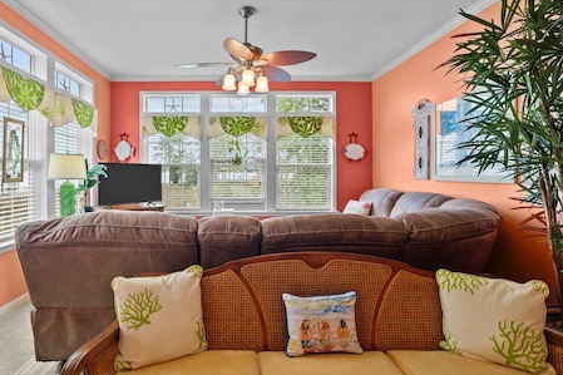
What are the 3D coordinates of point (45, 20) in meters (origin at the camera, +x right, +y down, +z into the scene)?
(-2.32, -1.64, 3.24)

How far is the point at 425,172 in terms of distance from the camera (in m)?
4.28

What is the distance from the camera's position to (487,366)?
1.65 m

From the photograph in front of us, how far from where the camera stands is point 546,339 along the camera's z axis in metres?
1.68

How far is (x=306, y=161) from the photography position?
580cm

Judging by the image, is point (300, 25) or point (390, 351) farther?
point (300, 25)

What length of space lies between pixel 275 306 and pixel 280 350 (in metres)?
0.20

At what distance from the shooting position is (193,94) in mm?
5501

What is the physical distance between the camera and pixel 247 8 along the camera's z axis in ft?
10.2

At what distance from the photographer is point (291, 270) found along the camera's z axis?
5.84 ft

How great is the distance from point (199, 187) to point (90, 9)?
3.03 meters

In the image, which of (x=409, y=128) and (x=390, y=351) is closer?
(x=390, y=351)

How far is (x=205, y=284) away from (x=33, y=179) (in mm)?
2867

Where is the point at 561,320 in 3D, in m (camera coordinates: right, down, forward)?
(1.33, 0.64, 1.93)

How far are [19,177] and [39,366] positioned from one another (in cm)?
182

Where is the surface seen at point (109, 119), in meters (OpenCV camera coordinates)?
(-2.69, -1.06, 5.30)

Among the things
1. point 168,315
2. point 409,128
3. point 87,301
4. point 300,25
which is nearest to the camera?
point 168,315

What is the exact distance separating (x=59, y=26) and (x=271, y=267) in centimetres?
342

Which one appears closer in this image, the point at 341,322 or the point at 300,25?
the point at 341,322

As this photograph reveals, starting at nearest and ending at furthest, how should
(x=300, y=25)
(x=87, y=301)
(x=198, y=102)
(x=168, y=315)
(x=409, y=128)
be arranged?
(x=168, y=315) → (x=87, y=301) → (x=300, y=25) → (x=409, y=128) → (x=198, y=102)

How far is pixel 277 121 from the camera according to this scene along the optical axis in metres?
5.63

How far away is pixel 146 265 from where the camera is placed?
5.88 feet

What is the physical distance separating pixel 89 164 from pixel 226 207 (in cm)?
209
